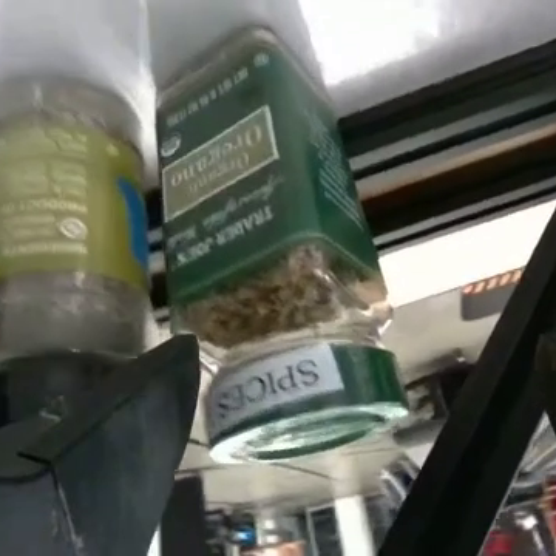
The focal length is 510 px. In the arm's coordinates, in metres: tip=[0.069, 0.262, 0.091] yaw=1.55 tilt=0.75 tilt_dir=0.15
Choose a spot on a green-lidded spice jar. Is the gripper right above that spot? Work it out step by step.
Green-lidded spice jar: at (275, 278)
Going straight down, the gripper lands at: (377, 341)
Gap right in the picture ≈ -0.020 m
Gap up in the picture ≈ 0.009 m
Picture right, in the arm's axes = (cos(yaw), sin(yaw)) = (cos(1.55), sin(1.55)) = (0.021, 1.000)
Picture up, in the arm's axes = (-sin(yaw), cos(yaw)) = (-1.000, 0.021)
Move = gap right × picture right + gap up × picture up = -0.020 × (0.021, 1.000) + 0.009 × (-1.000, 0.021) = (-0.009, -0.020) m
Target = tip + move = (0.069, 0.262) + (-0.009, -0.020) = (0.060, 0.242) m
Distance to move = √((-0.009)² + (-0.020)²) = 0.022 m
Lined up (within 0.02 m)? 0.022 ≥ 0.02, so no
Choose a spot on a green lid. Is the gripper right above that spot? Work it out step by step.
Green lid: at (295, 403)
Going straight down, the gripper lands at: (377, 341)
Gap right in the picture ≈ -0.019 m
Gap up in the picture ≈ 0.004 m
Picture right, in the arm's axes = (cos(yaw), sin(yaw)) = (cos(1.55), sin(1.55)) = (0.021, 1.000)
Picture up, in the arm's axes = (-sin(yaw), cos(yaw)) = (-1.000, 0.021)
Move = gap right × picture right + gap up × picture up = -0.019 × (0.021, 1.000) + 0.004 × (-1.000, 0.021) = (-0.004, -0.019) m
Target = tip + move = (0.069, 0.262) + (-0.004, -0.019) = (0.065, 0.243) m
Distance to move = √((-0.004)² + (-0.019)²) = 0.019 m
Lined up (within 0.02 m)? 0.019 < 0.02, so yes
